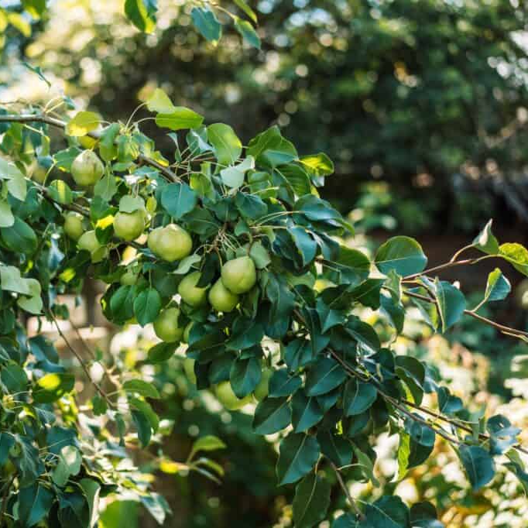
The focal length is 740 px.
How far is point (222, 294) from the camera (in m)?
0.976
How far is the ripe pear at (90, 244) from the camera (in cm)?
109.8
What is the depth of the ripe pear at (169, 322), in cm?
108.4
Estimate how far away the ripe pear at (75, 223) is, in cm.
116.6
